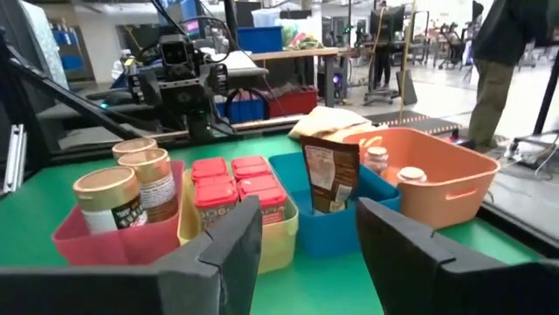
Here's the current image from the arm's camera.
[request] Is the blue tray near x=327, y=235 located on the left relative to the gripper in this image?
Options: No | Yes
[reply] No
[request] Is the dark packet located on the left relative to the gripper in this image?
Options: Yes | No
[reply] No
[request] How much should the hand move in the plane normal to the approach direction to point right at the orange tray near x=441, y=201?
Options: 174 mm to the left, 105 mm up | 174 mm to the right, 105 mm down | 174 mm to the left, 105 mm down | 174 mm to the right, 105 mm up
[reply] 174 mm to the right, 105 mm down
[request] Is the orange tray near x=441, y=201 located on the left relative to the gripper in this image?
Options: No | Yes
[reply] No
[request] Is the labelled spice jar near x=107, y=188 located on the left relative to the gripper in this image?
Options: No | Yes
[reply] Yes
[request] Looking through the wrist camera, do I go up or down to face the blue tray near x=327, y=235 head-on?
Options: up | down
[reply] down
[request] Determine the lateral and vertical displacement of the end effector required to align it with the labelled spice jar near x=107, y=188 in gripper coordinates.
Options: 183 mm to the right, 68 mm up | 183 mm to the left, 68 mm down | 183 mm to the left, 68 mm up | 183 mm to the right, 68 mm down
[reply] 183 mm to the left, 68 mm down
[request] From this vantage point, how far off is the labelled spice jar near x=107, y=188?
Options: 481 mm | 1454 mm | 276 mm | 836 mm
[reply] 276 mm
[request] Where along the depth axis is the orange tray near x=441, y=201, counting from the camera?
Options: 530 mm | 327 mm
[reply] 327 mm
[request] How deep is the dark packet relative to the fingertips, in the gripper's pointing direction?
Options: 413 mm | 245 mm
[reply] 245 mm
